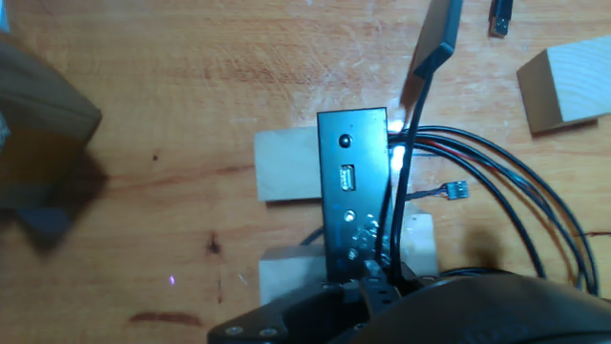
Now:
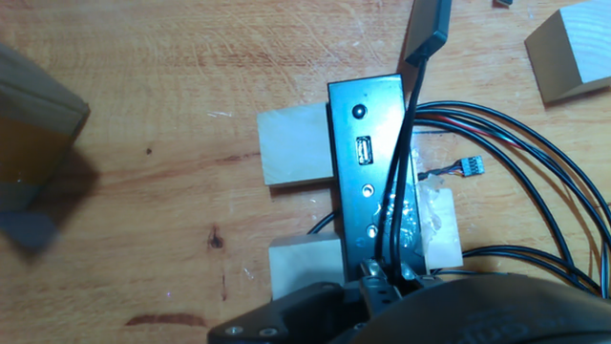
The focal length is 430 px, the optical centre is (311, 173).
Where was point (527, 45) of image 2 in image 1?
[519, 76]
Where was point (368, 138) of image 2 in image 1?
[351, 166]
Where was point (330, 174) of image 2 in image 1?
[319, 194]
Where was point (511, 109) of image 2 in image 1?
[499, 137]
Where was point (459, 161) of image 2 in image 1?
[445, 185]
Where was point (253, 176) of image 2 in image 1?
[250, 186]
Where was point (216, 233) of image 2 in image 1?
[214, 240]
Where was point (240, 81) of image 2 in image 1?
[242, 96]
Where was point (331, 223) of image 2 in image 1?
[321, 236]
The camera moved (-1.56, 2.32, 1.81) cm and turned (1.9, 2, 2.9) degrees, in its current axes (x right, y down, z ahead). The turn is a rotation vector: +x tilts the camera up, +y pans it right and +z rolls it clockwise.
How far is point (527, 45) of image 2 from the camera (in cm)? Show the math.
Same point in image 1: (519, 76)
Lens distortion: small
Corrected for the turn = (519, 76) rotated by (-1.9, -2, -2.9) degrees = (495, 83)
Disparity in y = 83 − 45 = 38 px
Pixels from centre = 83 − 173 = -90 px
Depth = (focal length × move down − pixels from centre × move ahead) ÷ disparity = (430 × 2.32 − (-90) × 1.81) ÷ 38 = (997.6 − (-162.9)) ÷ 38 = 1160.5 ÷ 38 = 30.5 cm
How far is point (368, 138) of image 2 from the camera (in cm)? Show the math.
Same point in image 1: (351, 166)
Lens distortion: small
Corrected for the turn = (351, 166) rotated by (-1.9, -2, -2.9) degrees = (336, 179)
Disparity in y = 179 − 138 = 41 px
Pixels from centre = 179 − 173 = 6 px
Depth = (focal length × move down − pixels from centre × move ahead) ÷ disparity = (430 × 2.32 − 6 × 1.81) ÷ 41 = (997.6 − 10.86) ÷ 41 = 986.74 ÷ 41 = 24.1 cm
